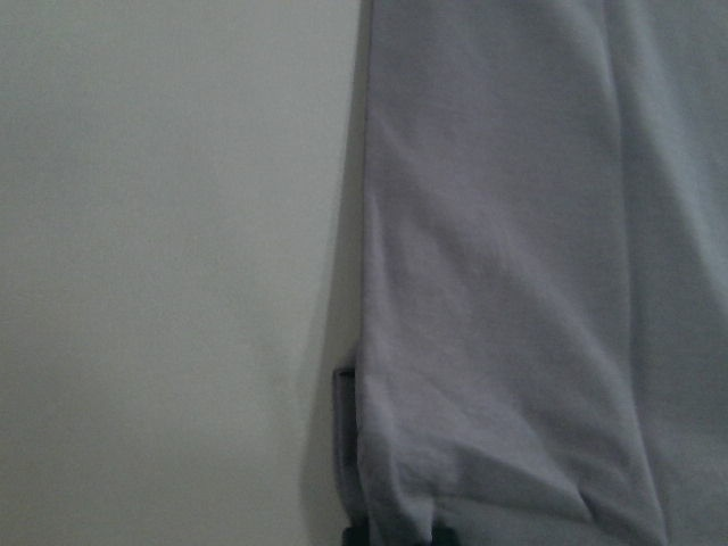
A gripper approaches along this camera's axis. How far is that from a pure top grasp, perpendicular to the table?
roughly 18 degrees

